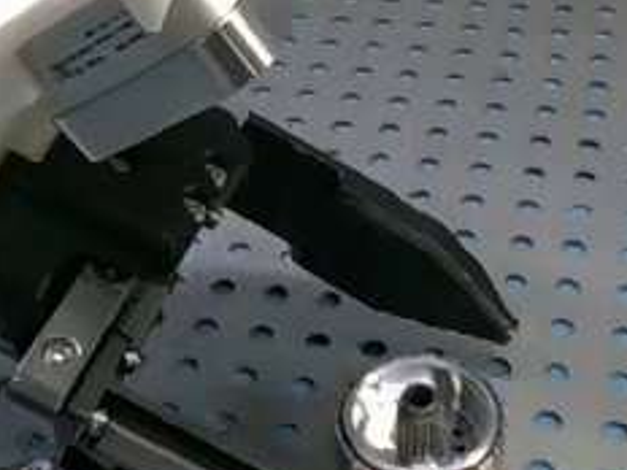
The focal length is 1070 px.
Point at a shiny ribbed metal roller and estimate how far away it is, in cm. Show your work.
Location: (420, 422)
Edges: (347, 451), (501, 451)
Apparent size = 501 - 347 = 154 px
Actual size ≈ 3.2 cm
Distance = focal length × actual size / apparent size = 1070 × 3.2 / 154 = 22.2 cm
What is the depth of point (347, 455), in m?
0.231
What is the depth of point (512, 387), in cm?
25.7
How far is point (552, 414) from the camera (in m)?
0.251
